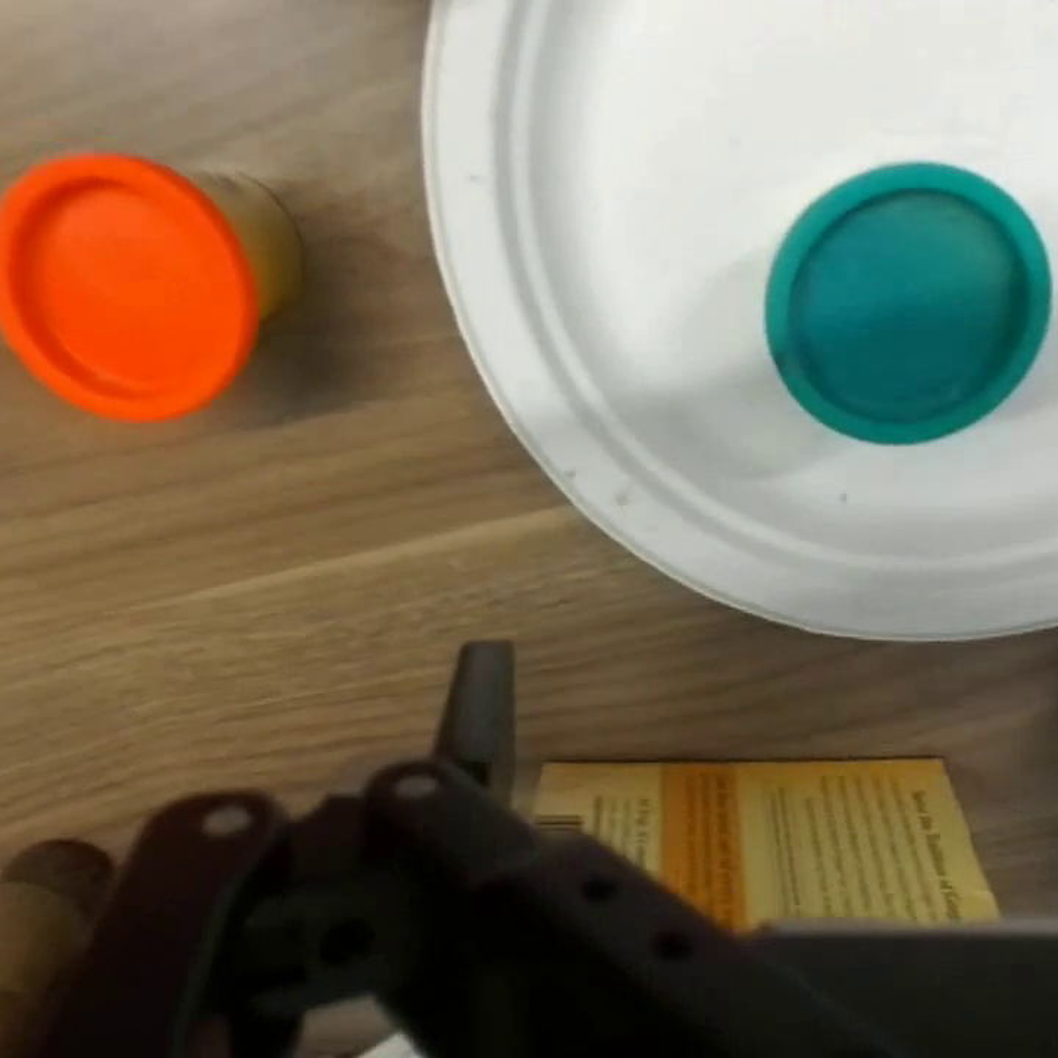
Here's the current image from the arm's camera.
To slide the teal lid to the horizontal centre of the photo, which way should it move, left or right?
Left.
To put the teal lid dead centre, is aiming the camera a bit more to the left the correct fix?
No.
